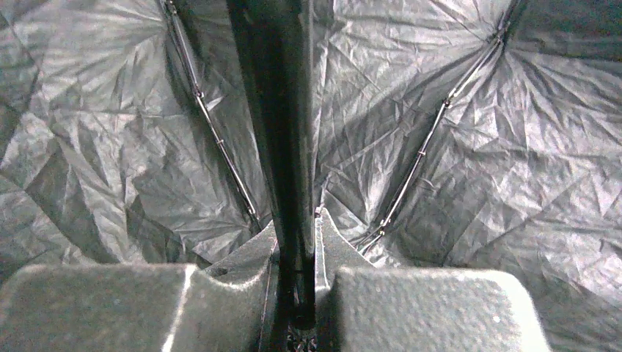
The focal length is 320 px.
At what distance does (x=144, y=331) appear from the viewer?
0.121 ft

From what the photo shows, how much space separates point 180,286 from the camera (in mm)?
40

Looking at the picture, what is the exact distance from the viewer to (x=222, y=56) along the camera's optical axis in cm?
32.5

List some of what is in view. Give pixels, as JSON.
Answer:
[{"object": "shaft", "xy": [276, 110]}]

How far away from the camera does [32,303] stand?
0.104 feet

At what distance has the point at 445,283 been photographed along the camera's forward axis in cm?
3.3

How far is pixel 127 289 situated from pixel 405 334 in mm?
31

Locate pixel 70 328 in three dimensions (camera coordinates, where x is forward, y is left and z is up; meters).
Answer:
(0.030, 0.024, -0.015)

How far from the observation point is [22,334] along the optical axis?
3.0cm

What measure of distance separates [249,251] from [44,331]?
0.203 ft

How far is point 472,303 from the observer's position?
3.1 cm

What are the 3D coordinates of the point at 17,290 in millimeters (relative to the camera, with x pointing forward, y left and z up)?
(33, 31, -12)

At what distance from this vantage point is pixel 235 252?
0.091 m
